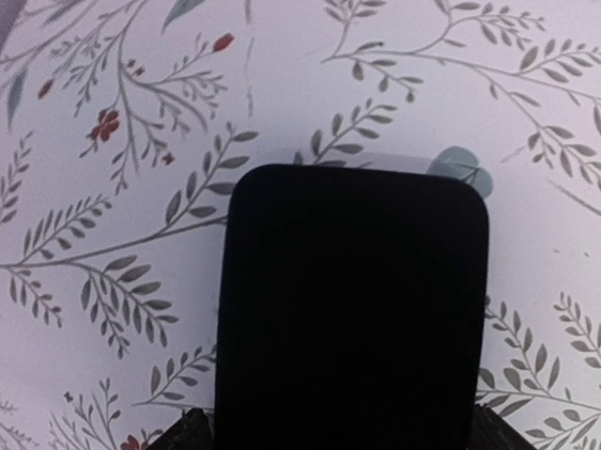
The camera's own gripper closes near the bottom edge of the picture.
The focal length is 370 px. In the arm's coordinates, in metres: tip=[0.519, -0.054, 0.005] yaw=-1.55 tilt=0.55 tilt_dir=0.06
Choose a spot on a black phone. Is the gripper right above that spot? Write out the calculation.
Black phone: at (353, 309)
Where the gripper would land: (340, 430)
Gap right in the image ≈ 0.004 m
Gap up in the image ≈ 0.036 m
Image right, in the arm's axes = (cos(yaw), sin(yaw)) = (cos(-1.55), sin(-1.55)) = (0.021, -1.000)
Image up, in the arm's axes = (-sin(yaw), cos(yaw)) = (1.000, 0.021)
Move = gap right × image right + gap up × image up = 0.004 × (0.021, -1.000) + 0.036 × (1.000, 0.021) = (0.036, -0.003) m
New position = tip + move = (0.519, -0.054) + (0.036, -0.003) = (0.555, -0.057) m
Length of the move = √(0.036² + (-0.003)²) = 0.036 m
Lined up (within 0.02 m)? 0.036 ≥ 0.02, so no
